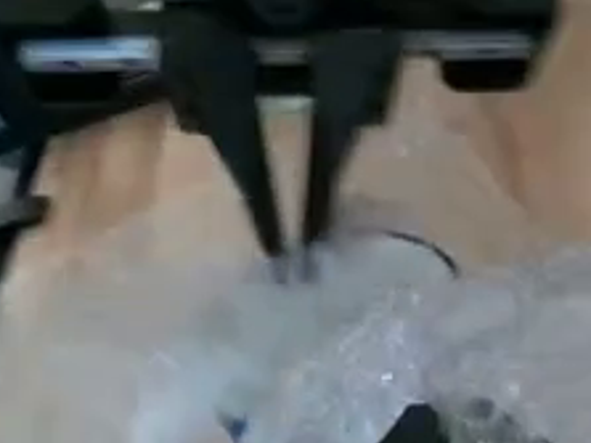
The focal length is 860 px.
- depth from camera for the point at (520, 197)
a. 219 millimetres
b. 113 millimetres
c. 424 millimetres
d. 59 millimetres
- c. 424 millimetres
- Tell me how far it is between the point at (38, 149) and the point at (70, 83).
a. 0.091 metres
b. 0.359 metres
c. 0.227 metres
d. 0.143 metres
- b. 0.359 metres
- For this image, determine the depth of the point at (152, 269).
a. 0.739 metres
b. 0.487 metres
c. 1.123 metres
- b. 0.487 metres
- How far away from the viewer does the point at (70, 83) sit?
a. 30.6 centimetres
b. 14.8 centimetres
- a. 30.6 centimetres
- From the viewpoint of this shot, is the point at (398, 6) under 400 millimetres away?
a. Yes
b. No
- a. Yes
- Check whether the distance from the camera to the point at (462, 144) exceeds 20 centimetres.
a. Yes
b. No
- a. Yes
